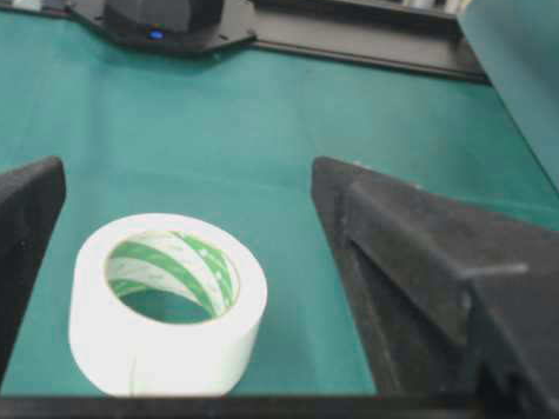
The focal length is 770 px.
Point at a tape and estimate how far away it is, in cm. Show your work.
Position in the image: (130, 353)
Opposite edges: (72, 305), (265, 305)
Size in pixels = 265 - 72 = 193 px
Actual size ≈ 10.6 cm
Depth = focal length · actual size / size in pixels = 770 · 10.6 / 193 = 42.3 cm
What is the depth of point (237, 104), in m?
0.727
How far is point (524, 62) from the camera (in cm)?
80.9
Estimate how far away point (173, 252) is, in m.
0.480
